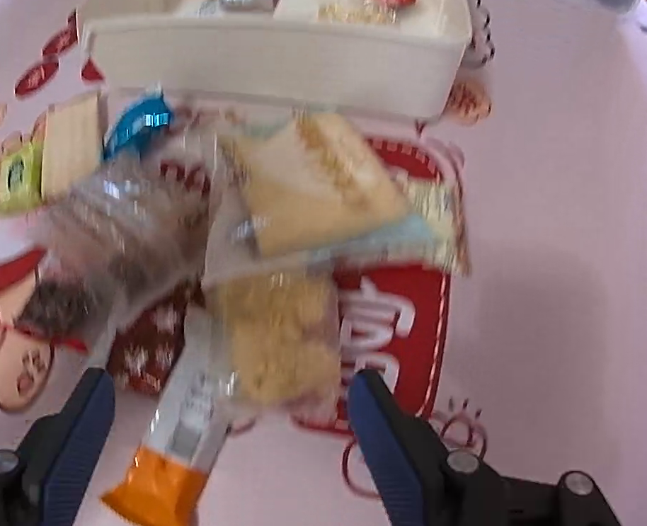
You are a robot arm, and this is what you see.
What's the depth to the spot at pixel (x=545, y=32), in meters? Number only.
0.393
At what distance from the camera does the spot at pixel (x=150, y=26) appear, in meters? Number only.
0.261
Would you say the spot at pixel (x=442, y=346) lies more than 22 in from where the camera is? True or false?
False.
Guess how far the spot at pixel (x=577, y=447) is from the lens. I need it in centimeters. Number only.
21.7
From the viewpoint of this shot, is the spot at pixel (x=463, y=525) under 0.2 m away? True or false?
True.
